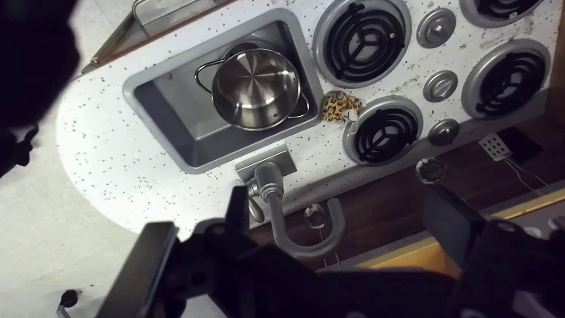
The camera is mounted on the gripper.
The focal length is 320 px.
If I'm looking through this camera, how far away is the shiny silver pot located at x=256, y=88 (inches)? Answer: 19.2
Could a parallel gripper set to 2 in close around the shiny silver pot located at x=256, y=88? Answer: no
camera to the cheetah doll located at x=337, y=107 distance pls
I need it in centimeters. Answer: 47.8
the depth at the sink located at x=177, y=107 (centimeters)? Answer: 53.9
